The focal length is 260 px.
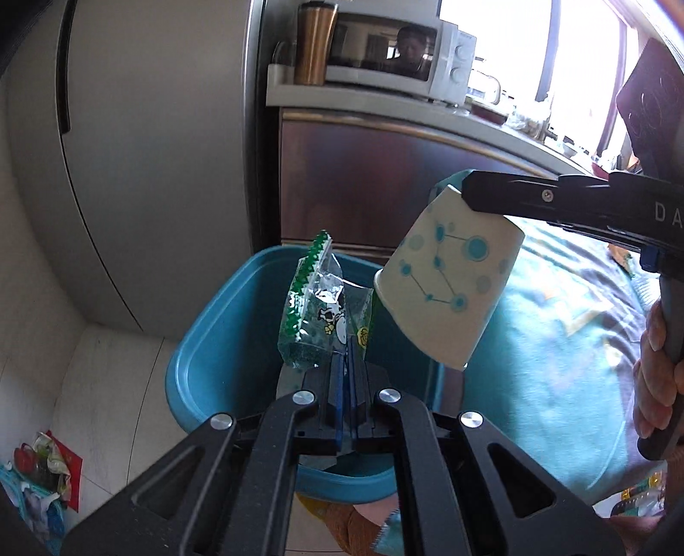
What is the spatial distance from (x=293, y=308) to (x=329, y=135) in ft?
1.581

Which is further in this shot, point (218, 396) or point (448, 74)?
point (448, 74)

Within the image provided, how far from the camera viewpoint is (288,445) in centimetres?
5.6

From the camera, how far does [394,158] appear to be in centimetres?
51.7

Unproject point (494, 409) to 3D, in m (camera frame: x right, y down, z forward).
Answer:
(0.094, 0.081, 0.128)

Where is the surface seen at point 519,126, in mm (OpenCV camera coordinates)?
(745, -634, 785)

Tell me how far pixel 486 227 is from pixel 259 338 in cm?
25.1

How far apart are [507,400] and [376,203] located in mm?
536

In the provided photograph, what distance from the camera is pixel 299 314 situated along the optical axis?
0.102 m

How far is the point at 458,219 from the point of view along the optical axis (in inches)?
4.65

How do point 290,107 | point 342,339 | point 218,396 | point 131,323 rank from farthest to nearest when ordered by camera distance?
point 131,323
point 290,107
point 218,396
point 342,339

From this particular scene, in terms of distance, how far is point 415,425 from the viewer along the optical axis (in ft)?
0.204

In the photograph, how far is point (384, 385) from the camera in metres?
0.085

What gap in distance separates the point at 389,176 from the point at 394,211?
0.310 ft

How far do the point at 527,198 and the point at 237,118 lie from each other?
1.441ft

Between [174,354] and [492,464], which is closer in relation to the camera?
[492,464]

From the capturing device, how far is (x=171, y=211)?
1.522 ft

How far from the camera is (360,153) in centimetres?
51.1

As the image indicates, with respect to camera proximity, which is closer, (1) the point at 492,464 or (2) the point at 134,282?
(1) the point at 492,464

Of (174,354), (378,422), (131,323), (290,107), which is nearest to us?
(378,422)

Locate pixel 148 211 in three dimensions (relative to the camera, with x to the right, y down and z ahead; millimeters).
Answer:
(-428, -147, 455)

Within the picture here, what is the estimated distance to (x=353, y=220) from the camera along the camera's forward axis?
62.8cm

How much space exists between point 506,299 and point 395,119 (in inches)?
17.52
